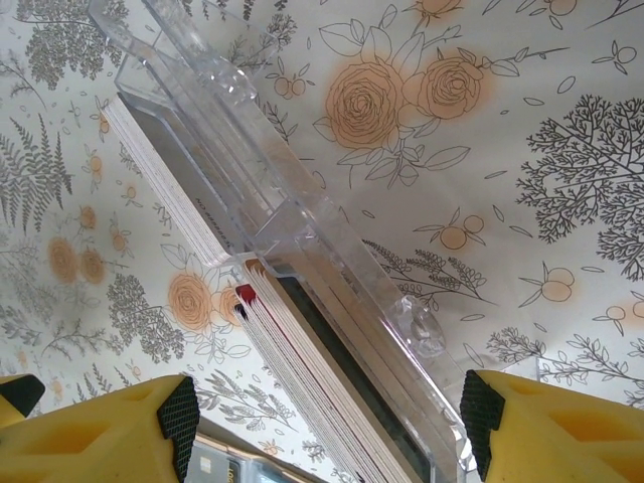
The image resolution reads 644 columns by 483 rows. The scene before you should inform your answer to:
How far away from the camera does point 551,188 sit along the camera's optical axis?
16.1cm

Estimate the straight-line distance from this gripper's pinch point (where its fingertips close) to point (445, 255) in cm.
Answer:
11.2

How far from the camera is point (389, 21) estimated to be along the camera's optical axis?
180 millimetres

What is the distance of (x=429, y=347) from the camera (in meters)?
0.19

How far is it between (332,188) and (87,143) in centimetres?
20.7

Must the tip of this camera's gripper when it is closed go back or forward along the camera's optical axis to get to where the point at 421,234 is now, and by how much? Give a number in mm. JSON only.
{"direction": "forward", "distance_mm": 96}

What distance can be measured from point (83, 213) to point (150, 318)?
4.01 inches

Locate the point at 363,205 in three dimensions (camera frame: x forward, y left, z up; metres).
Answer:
(0.200, -0.020, 0.018)

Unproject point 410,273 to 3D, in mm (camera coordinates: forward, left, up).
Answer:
(195, -42, -16)

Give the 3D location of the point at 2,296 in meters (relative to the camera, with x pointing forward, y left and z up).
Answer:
(0.389, 0.323, -0.055)

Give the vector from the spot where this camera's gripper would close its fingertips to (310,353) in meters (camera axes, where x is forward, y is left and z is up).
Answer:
(0.045, 0.006, -0.004)

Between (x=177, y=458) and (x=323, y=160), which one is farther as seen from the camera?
(x=323, y=160)

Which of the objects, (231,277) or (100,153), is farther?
(100,153)

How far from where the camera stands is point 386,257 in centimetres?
19.9

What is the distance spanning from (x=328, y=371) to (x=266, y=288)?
3.7 cm

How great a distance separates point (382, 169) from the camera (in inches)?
7.59

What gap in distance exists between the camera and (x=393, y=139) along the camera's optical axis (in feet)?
0.62

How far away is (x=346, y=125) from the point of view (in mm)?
198

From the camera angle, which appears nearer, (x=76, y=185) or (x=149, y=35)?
(x=149, y=35)

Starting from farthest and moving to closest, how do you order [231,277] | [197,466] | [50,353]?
1. [50,353]
2. [197,466]
3. [231,277]

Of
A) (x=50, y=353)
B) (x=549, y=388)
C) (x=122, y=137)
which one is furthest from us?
(x=50, y=353)

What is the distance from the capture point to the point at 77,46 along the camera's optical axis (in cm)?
28.0

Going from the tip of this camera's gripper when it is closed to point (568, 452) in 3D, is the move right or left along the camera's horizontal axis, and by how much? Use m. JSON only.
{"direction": "right", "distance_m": 0.034}

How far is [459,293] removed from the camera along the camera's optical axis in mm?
185

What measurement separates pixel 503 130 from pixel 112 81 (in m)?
0.26

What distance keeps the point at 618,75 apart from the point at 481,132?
0.05 metres

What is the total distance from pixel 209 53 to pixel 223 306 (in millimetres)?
154
